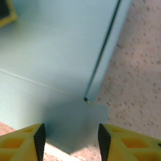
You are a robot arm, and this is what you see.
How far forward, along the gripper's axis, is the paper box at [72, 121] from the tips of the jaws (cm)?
0.5 centimeters
